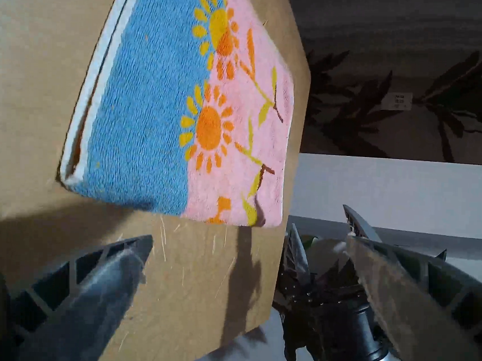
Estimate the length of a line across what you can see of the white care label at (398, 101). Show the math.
Real size ≈ 12.6 cm
Edges: (381, 101), (411, 101)
Size in the image = 411 - 381 = 30 px
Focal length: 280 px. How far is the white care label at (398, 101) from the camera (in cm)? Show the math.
Distance from the camera = focal length × real size / size in the image = 280 × 12.6 / 30 = 117.6 cm
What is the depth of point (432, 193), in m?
0.724
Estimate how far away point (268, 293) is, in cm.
53.8
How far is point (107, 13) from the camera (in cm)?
16.9
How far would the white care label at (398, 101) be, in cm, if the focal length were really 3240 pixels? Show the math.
Distance from the camera = focal length × real size / size in the image = 3240 × 12.6 / 30 = 1360.8 cm
